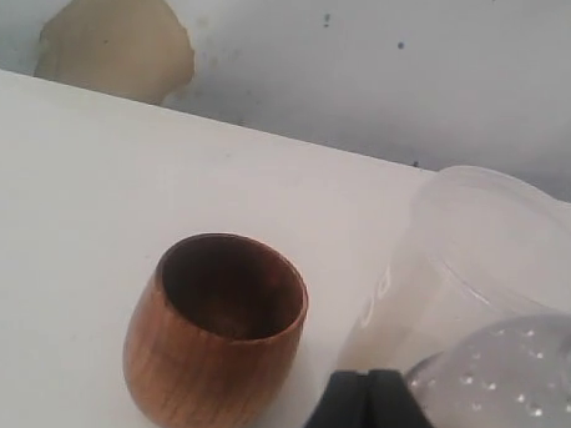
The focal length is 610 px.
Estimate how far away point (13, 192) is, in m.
0.360
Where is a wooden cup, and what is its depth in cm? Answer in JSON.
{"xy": [228, 301], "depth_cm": 30.1}
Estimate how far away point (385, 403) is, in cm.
10.0
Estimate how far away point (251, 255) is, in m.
0.291
